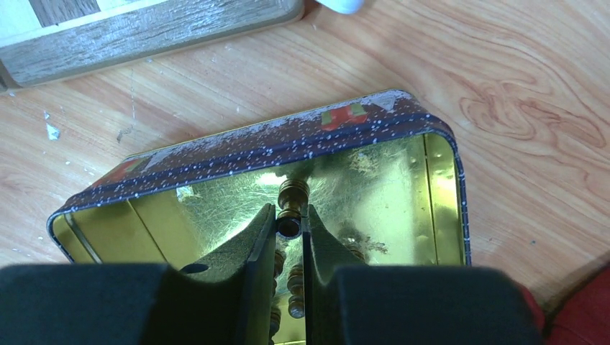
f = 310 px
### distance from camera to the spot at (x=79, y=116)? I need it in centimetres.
18.1cm.

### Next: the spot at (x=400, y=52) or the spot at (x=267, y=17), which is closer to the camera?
The spot at (x=267, y=17).

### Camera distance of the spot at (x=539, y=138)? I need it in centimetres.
16.7cm.

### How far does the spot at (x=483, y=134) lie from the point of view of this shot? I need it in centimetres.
16.9cm.

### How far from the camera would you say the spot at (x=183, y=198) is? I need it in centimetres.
17.5cm.

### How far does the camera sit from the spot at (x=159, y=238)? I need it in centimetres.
18.5cm.

